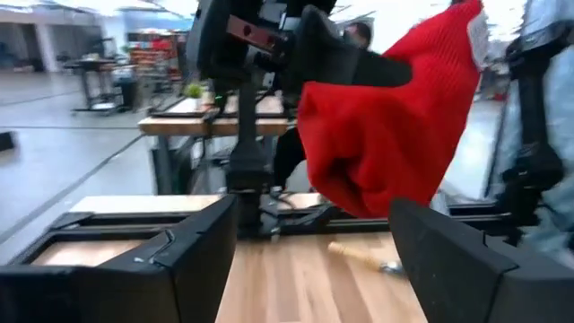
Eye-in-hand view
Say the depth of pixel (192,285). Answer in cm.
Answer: Approximately 6.8 centimeters
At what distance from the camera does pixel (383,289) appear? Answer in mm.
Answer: Approximately 459 millimeters
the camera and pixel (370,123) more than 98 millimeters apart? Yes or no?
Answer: Yes
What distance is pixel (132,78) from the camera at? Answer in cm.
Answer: Approximately 504.8 centimeters
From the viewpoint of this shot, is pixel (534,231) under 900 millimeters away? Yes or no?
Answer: Yes
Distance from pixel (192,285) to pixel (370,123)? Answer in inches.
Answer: Approximately 4.4 inches
